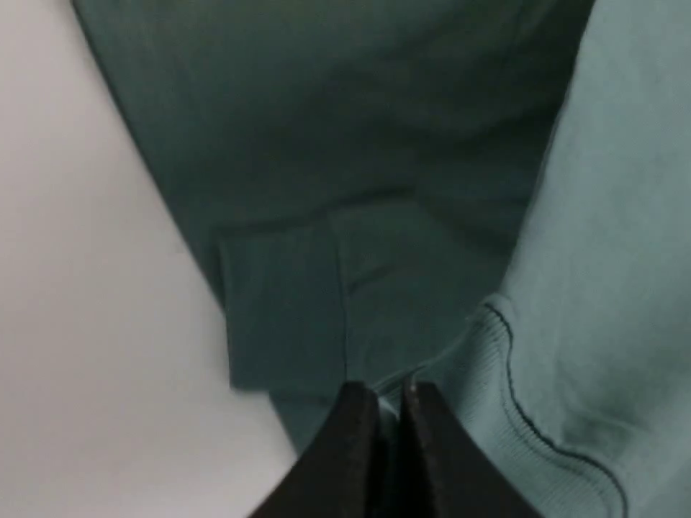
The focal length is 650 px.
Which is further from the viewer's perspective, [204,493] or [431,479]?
[204,493]

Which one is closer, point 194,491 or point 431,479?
point 431,479

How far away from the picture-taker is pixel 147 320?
0.306 meters

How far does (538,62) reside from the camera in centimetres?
31.6

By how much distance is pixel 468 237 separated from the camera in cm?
31.6

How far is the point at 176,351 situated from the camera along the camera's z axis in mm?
307

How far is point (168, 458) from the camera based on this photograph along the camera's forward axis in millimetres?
305

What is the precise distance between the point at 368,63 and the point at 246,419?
181mm

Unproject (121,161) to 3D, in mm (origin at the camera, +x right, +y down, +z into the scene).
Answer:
(-105, -46, 311)

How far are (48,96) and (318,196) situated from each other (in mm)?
133

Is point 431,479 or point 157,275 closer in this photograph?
point 431,479

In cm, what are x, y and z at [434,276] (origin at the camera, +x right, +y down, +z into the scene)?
(4.3, 0.9, 31.2)

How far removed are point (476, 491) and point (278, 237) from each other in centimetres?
24.3

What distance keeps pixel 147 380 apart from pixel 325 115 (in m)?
0.151

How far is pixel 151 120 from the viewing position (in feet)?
1.027

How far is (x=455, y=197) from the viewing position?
318mm

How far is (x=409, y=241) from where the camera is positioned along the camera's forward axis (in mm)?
316

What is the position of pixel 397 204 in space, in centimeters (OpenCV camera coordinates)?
(2.6, -2.7, 31.9)

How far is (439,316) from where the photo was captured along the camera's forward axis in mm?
306

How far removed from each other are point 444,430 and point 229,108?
25.3 cm
